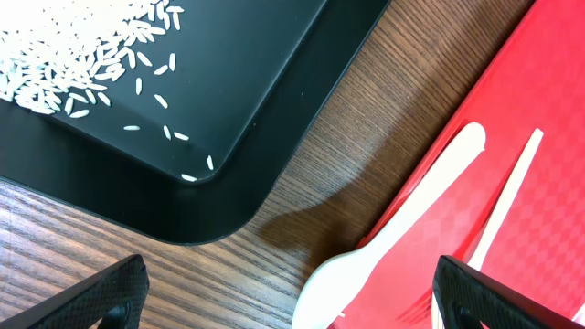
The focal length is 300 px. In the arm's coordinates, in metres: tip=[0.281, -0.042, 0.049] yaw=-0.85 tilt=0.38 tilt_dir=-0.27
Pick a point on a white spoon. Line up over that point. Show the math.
White spoon: at (338, 279)
Where the gripper would land: (253, 201)
Offset right in the image ≈ 0.037 m
Offset up in the image ≈ -0.035 m
Image right, in the arm's axes = (cos(yaw), sin(yaw)) = (cos(-0.85), sin(-0.85)) = (0.660, -0.751)
Image up, in the arm's axes = (-sin(yaw), cos(yaw)) = (0.751, 0.660)
Move = offset right × image right + offset up × image up = 0.037 × (0.660, -0.751) + (-0.035) × (0.751, 0.660) = (-0.002, -0.051) m
Goal = tip + move = (0.281, -0.042) + (-0.002, -0.051) = (0.279, -0.093) m
Distance to move = √((-0.002)² + (-0.051)²) = 0.051 m
Lined up before moving (within 0.02 m)? 0.051 ≥ 0.02, so no
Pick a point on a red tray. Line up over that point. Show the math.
Red tray: at (526, 95)
Where the gripper would land: (253, 201)
Offset right in the image ≈ 0.178 m
Offset up in the image ≈ 0.055 m
Image right, in the arm's axes = (cos(yaw), sin(yaw)) = (cos(-0.85), sin(-0.85)) = (0.660, -0.751)
Image up, in the arm's axes = (-sin(yaw), cos(yaw)) = (0.751, 0.660)
Move = offset right × image right + offset up × image up = 0.178 × (0.660, -0.751) + 0.055 × (0.751, 0.660) = (0.159, -0.097) m
Goal = tip + move = (0.281, -0.042) + (0.159, -0.097) = (0.440, -0.139) m
Distance to move = √(0.159² + (-0.097)²) = 0.186 m
Lined up before moving (within 0.02 m)? 0.186 ≥ 0.02, so no
